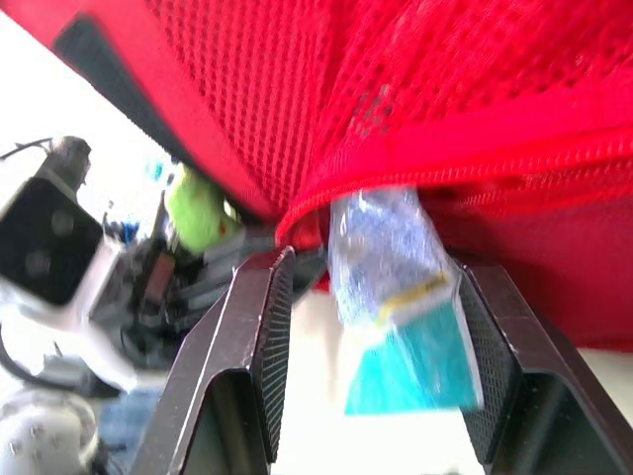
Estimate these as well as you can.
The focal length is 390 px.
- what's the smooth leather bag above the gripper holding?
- the bag is mesh fabric, not smooth leather; a small shiny packet is poking out of it
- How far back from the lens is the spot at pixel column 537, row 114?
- 0.06 meters
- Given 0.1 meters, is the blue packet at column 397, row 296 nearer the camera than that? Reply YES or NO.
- YES
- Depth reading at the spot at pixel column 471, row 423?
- 0.07 meters
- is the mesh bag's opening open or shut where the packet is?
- open
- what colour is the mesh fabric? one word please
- red
